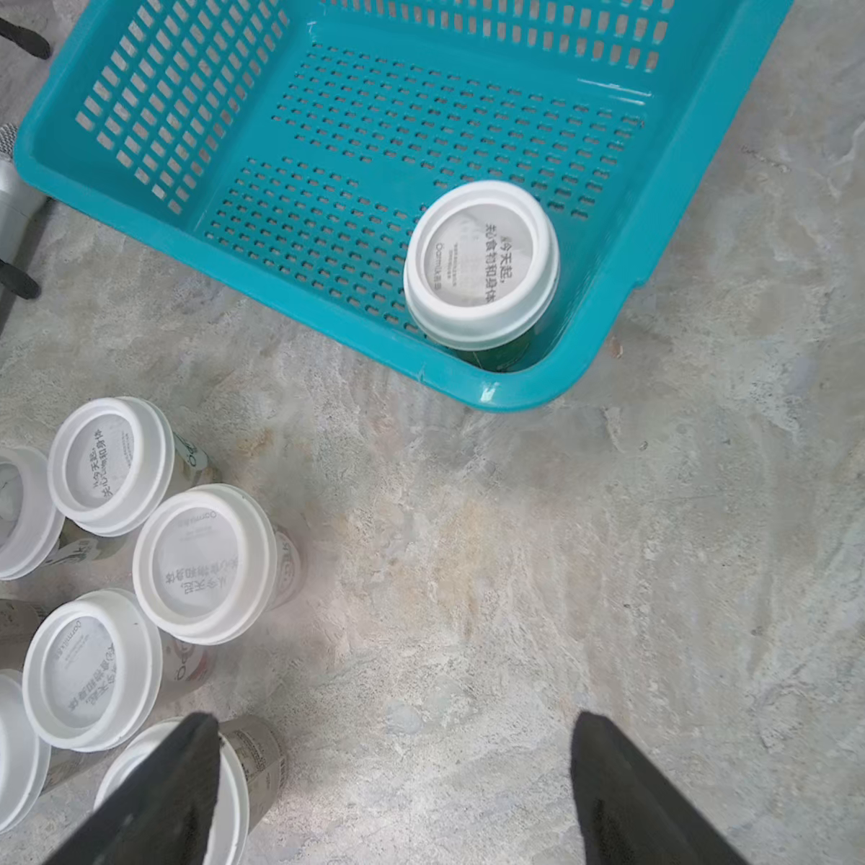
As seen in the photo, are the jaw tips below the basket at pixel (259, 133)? yes
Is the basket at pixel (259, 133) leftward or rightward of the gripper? left
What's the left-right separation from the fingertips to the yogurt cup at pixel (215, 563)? left 8.9 centimeters
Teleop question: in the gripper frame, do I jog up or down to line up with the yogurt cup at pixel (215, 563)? down
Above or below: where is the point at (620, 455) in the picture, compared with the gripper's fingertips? above
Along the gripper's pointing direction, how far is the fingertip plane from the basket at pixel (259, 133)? 38.4 centimeters
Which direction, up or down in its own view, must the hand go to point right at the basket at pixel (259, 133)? up
